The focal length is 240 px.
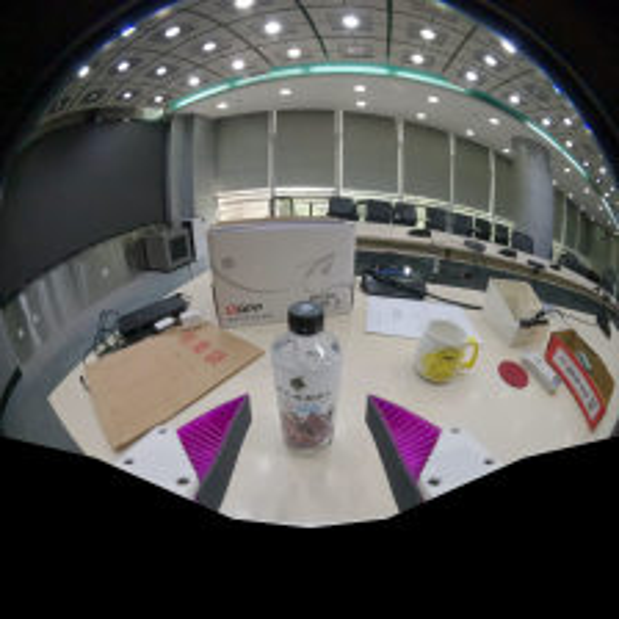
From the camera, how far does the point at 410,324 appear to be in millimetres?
543

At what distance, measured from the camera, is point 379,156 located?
14.111 feet

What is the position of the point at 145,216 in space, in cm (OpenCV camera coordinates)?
(-277.3, -152.6, 309.7)

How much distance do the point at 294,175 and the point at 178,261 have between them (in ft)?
9.63

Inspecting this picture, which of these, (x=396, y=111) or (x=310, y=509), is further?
(x=396, y=111)

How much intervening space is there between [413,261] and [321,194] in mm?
3519

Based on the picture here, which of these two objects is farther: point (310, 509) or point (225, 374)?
point (225, 374)

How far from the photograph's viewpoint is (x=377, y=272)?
737mm

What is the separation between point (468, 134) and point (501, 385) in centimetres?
598.3

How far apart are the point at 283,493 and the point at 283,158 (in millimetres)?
5395

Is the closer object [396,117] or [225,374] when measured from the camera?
[225,374]

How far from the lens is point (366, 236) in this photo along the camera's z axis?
1.76 meters

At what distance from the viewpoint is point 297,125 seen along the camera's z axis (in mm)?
4017

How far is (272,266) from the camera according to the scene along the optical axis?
0.48 metres

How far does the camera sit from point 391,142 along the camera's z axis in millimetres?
4124

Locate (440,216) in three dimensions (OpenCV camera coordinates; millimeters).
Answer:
(2759, -1941, 4331)

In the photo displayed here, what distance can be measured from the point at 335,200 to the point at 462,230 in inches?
118.56

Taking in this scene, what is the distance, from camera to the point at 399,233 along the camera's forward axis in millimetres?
1927

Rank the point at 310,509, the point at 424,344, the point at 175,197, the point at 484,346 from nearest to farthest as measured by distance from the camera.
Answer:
the point at 310,509 → the point at 424,344 → the point at 484,346 → the point at 175,197

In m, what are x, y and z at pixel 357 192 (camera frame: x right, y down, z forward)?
(1.009, -2.503, 4.716)

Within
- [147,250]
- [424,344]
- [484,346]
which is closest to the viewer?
[424,344]

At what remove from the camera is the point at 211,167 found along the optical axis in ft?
13.54

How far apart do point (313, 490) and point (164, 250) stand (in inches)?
155.80
